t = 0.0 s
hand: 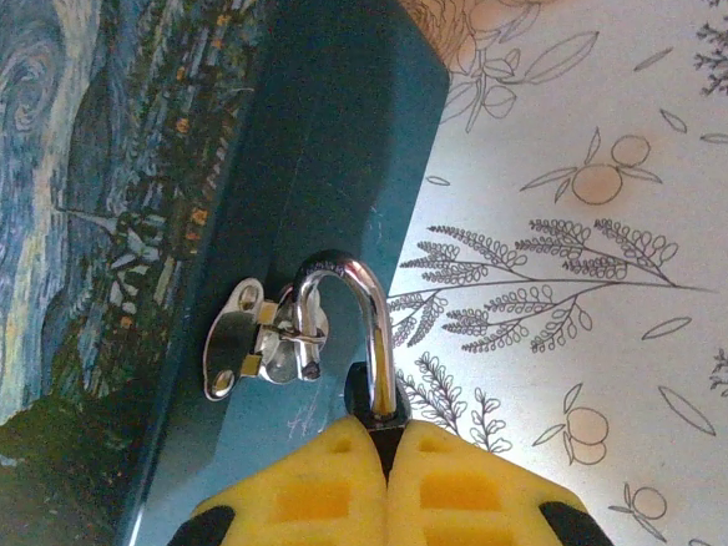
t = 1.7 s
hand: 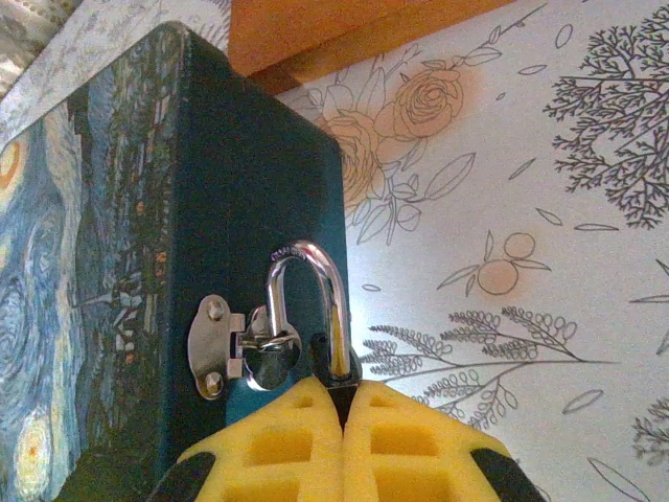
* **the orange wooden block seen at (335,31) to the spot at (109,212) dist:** 10.7 cm
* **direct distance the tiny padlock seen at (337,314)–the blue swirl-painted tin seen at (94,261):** 6.5 cm
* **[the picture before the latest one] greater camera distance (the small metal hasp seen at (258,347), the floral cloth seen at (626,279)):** the floral cloth
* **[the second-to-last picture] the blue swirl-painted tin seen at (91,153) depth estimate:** 9.6 cm
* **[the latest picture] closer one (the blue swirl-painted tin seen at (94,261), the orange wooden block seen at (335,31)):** the blue swirl-painted tin
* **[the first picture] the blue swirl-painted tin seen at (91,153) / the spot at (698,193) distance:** 13.3 cm
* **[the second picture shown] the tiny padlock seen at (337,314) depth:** 8.7 cm
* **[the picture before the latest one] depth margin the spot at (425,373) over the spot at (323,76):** 4.9 cm
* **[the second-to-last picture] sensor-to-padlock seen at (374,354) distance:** 9.0 cm
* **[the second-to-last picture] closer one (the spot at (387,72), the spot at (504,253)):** the spot at (387,72)
